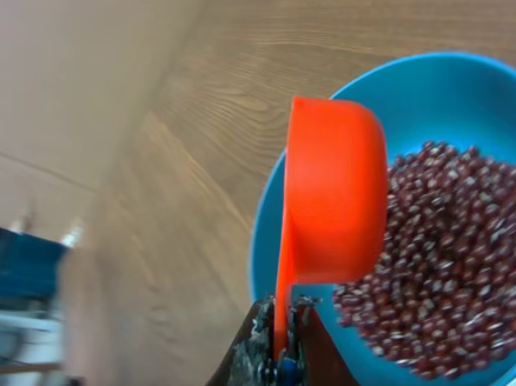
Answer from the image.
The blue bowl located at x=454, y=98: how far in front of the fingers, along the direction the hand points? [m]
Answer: 0.127 metres
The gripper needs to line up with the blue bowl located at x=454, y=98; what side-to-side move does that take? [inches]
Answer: 3.3 inches to the right
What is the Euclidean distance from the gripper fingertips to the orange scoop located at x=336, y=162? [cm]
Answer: 4.2 centimetres
